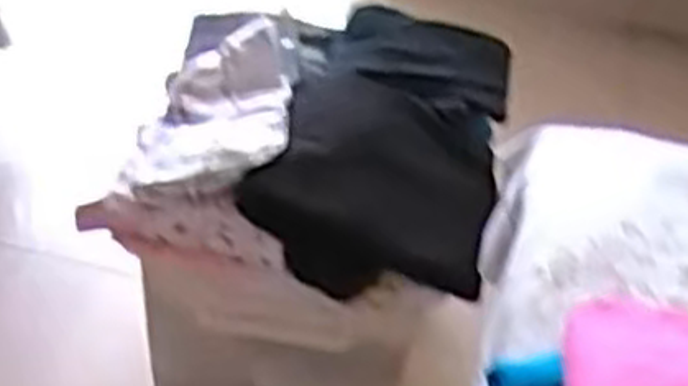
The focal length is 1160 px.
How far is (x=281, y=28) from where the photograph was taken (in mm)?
1390

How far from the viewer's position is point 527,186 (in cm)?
109.2

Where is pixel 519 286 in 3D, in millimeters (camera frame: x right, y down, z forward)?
(136, 73, 905)

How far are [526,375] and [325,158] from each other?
1.558 ft

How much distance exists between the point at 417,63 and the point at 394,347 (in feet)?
1.123

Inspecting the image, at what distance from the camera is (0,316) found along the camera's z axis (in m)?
1.657

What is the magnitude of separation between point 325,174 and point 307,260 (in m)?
0.088

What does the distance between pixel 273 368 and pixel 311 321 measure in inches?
4.30

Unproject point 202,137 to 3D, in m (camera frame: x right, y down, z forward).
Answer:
(-0.145, -0.057, 1.188)

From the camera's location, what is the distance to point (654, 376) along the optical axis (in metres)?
0.680

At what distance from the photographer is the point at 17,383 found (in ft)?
5.447

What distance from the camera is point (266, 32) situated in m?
1.261

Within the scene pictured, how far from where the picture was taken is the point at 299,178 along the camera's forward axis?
1167 mm

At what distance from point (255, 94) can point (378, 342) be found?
0.287 m

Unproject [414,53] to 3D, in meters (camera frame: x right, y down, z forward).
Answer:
(0.080, -0.158, 1.332)

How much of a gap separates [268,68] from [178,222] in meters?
0.217

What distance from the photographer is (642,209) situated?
3.132 feet

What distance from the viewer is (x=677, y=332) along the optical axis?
726 millimetres
